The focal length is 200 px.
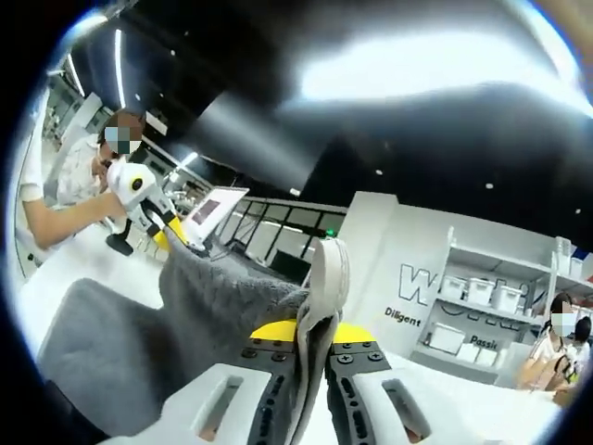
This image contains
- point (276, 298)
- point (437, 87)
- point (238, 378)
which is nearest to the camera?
point (238, 378)

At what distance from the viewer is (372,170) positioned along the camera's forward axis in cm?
263.2

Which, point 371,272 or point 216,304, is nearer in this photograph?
point 216,304

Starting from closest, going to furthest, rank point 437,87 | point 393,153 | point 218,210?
1. point 218,210
2. point 437,87
3. point 393,153

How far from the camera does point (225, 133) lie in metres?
0.67

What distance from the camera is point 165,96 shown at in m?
2.42

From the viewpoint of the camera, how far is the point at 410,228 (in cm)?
260.4

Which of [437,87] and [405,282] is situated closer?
[437,87]

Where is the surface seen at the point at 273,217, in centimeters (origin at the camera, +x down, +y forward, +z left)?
(-36.5, 510.1, 90.2)

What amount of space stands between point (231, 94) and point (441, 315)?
2.86 m

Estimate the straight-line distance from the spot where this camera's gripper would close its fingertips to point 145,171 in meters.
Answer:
0.34

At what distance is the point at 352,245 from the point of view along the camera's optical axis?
285.6 centimetres

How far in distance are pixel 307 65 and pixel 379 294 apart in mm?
2891

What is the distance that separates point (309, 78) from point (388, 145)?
121.4cm

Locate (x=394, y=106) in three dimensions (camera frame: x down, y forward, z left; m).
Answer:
(-1.260, 1.539, -0.866)

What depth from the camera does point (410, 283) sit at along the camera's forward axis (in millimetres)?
2286

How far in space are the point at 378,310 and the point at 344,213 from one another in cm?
220.7

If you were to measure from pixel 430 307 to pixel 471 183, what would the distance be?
1631 mm

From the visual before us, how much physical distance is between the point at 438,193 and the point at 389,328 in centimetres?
197.3

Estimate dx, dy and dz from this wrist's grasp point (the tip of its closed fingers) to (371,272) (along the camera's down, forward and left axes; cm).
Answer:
(50.5, 243.1, -85.3)

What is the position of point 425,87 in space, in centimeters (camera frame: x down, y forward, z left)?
(-128.9, 115.7, -105.4)

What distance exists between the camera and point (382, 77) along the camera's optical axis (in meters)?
1.29

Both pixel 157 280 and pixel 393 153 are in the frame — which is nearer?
pixel 157 280

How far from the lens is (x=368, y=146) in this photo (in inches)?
88.75

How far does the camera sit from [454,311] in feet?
5.77

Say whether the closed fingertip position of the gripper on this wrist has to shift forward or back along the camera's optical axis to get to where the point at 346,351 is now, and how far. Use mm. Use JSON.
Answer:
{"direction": "back", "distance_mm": 56}

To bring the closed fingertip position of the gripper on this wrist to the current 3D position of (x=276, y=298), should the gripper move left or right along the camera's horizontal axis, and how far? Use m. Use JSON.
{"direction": "left", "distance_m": 0.033}
